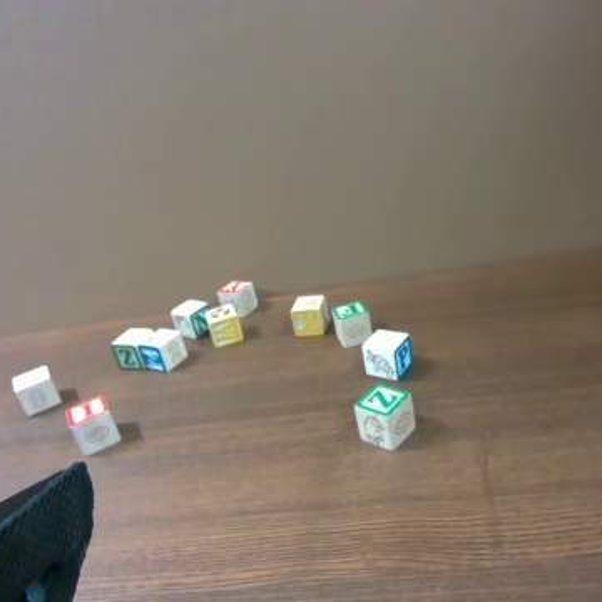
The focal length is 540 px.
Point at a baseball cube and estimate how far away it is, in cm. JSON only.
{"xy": [383, 407], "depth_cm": 37.0}
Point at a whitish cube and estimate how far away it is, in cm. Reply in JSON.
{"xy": [387, 345], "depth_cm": 44.3}
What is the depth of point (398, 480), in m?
0.348
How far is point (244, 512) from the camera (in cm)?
34.4
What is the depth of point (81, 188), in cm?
59.3
